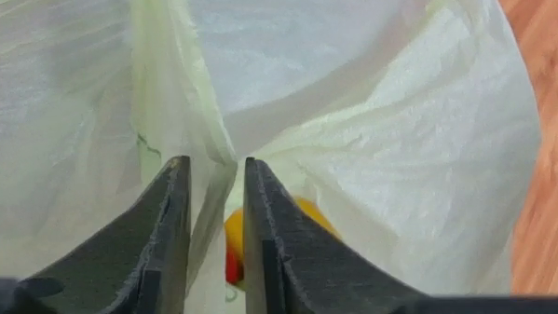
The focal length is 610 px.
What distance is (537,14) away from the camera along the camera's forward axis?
2.004 feet

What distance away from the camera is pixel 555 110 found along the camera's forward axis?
587mm

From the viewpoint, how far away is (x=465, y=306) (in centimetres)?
3.6

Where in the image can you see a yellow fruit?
[311,213]

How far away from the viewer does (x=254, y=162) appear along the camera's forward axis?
0.14 m

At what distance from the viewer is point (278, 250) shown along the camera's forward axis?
3.64 inches
